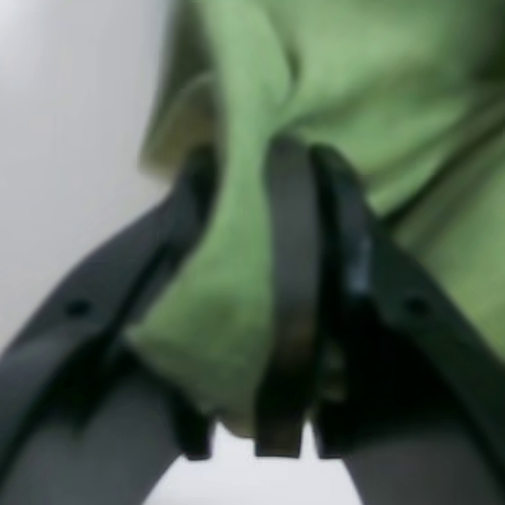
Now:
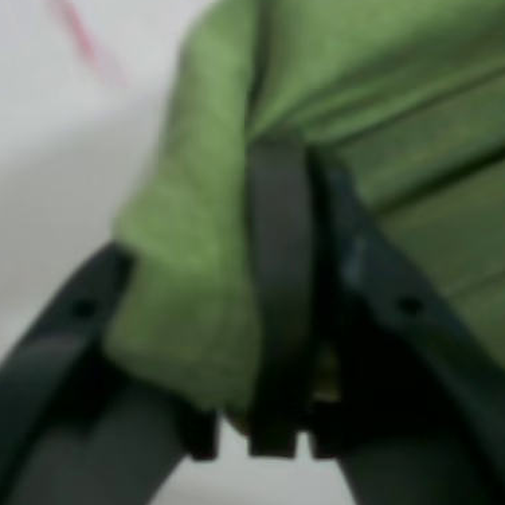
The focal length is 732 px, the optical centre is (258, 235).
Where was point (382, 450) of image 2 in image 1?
on the gripper
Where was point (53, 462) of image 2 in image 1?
on the gripper
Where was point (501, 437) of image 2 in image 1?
on the gripper
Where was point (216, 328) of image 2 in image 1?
moved
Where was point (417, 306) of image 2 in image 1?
on the gripper
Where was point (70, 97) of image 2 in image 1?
out of view
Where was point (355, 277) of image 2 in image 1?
on the gripper
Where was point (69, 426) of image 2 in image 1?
on the gripper
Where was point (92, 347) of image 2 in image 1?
on the gripper
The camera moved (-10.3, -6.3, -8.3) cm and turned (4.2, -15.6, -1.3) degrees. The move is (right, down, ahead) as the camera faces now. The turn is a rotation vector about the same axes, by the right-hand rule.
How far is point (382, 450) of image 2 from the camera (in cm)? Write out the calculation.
In image 1: it moves with the camera, so can't triangulate
Estimated depth ≈ 9.0 cm
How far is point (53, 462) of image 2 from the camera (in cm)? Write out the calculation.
In image 1: it moves with the camera, so can't triangulate
Estimated depth ≈ 7.0 cm
